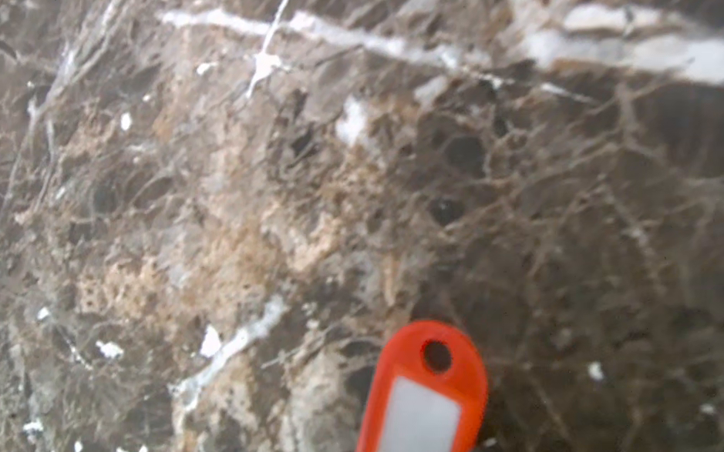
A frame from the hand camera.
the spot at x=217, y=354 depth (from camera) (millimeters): 130
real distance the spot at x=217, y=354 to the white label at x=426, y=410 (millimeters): 57
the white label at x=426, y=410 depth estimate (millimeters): 96
